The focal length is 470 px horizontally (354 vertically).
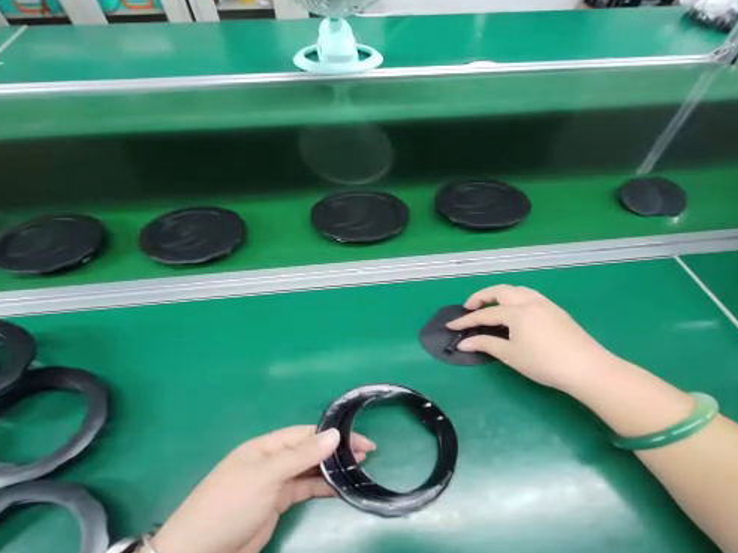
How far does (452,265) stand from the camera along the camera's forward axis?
0.51 meters

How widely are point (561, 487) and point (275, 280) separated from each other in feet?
1.11

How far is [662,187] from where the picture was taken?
59.9 centimetres

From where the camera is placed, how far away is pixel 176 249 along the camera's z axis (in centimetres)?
52.4

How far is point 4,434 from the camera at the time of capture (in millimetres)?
403

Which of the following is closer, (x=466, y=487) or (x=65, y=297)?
(x=466, y=487)

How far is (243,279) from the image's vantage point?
1.517 ft

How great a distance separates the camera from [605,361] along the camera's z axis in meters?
0.35

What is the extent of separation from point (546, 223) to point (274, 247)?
332mm

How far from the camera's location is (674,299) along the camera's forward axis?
47.8 centimetres

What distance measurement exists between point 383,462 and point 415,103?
1.00 meters

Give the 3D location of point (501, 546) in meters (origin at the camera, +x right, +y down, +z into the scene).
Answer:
(0.094, 0.252, 0.323)

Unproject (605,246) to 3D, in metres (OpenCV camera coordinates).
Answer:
(0.287, -0.049, 0.554)

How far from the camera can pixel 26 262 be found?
1.724ft

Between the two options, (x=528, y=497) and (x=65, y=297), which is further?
(x=65, y=297)

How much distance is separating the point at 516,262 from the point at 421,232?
11.8cm

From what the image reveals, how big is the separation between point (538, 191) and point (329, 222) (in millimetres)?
272

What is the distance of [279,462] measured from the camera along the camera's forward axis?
0.980ft

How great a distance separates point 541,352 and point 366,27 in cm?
208.9

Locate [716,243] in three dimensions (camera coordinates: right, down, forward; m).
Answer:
(0.422, -0.053, 0.550)
